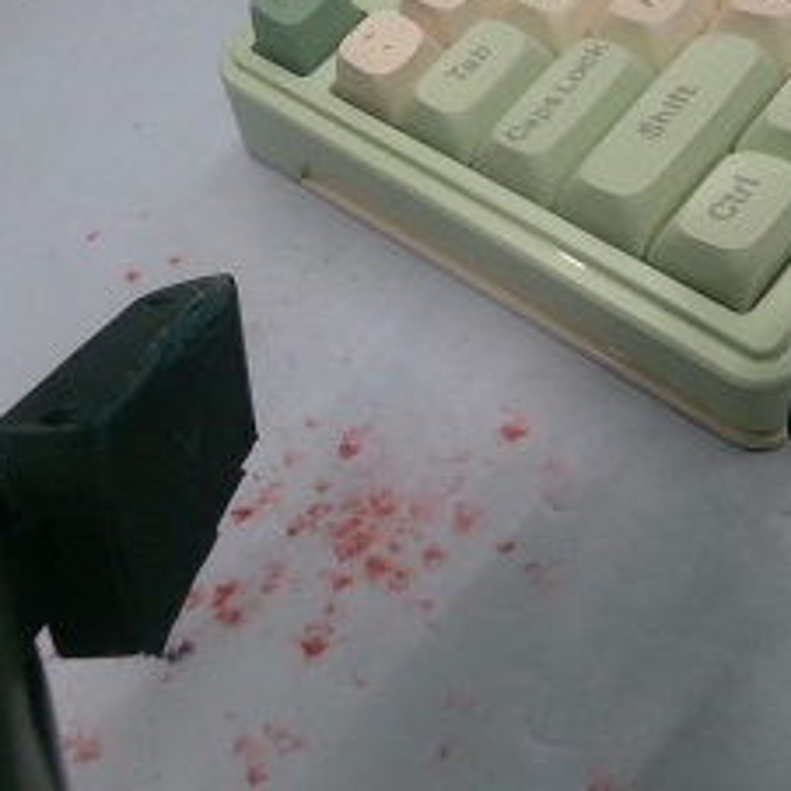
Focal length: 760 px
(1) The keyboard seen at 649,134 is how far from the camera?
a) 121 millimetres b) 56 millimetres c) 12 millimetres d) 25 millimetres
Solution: a
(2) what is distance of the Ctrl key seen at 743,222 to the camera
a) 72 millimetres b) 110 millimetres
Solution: b
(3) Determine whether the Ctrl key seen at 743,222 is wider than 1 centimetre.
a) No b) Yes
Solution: b
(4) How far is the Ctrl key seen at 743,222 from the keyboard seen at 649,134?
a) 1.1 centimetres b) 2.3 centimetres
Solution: b
